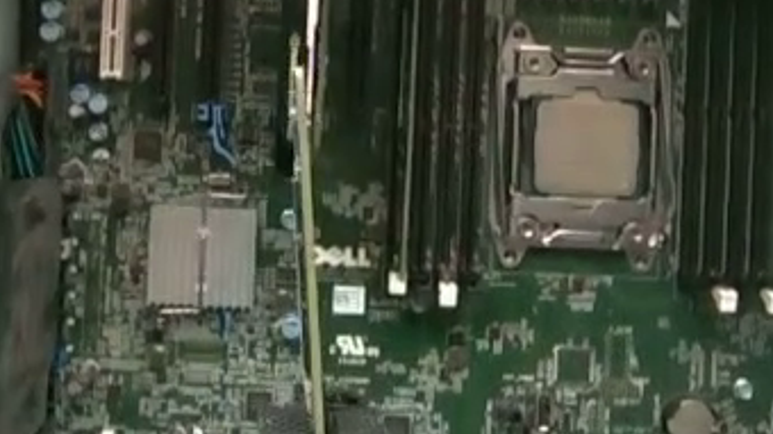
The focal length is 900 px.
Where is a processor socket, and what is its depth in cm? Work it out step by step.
Pixel: (585, 144)
Edge pixels: (582, 249), (588, 49)
Span in the image = sqrt((588 - 582)^2 + (249 - 49)^2) = 200 px
Actual span ≈ 8.4 cm
Distance from the camera = focal length * actual span / span in the image = 900 * 8.4 / 200 = 37.8 cm
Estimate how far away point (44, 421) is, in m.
0.368
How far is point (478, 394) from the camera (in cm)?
38.0
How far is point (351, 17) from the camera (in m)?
0.378
